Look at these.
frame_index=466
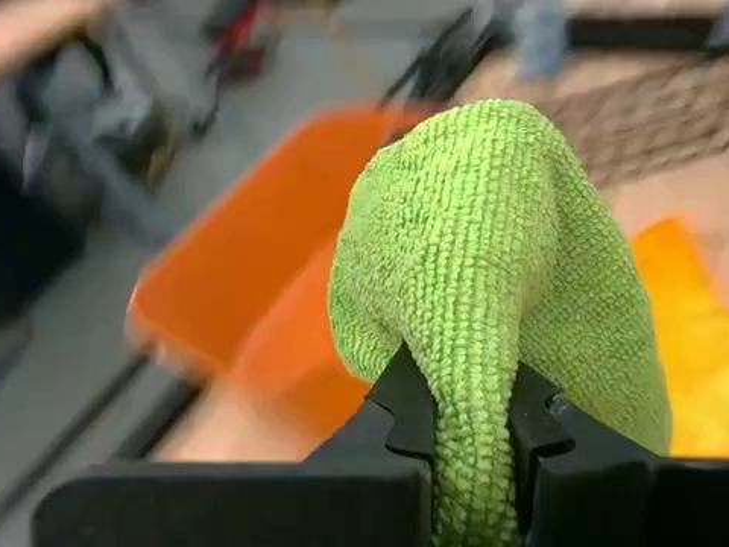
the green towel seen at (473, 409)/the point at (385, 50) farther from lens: The point at (385, 50)
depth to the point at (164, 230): 7.2 ft
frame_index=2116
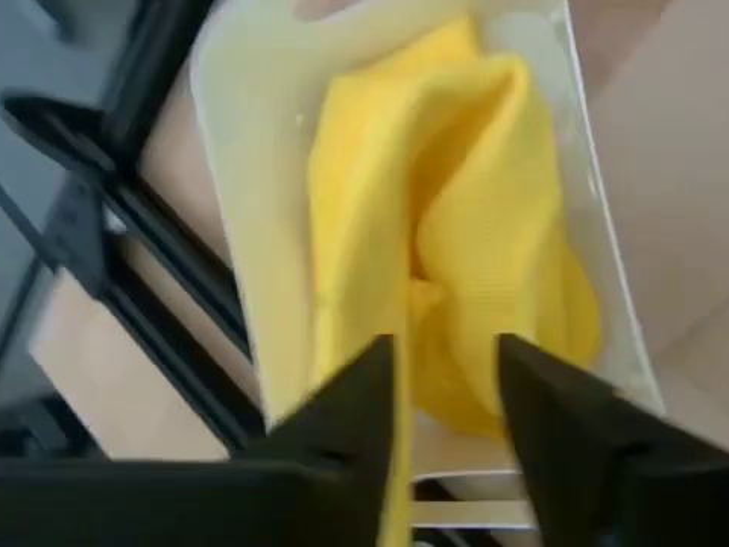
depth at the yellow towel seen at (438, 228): 0.6 ft
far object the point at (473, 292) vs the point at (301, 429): The point at (473, 292)
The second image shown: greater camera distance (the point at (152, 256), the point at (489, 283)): The point at (152, 256)
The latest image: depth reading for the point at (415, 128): 0.5 ft
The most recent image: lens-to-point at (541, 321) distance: 0.5 ft
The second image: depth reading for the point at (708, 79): 0.6 ft
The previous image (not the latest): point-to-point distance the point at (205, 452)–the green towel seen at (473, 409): 1.3 ft
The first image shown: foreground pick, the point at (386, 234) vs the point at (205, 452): The point at (386, 234)
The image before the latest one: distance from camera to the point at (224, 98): 9.5 ft
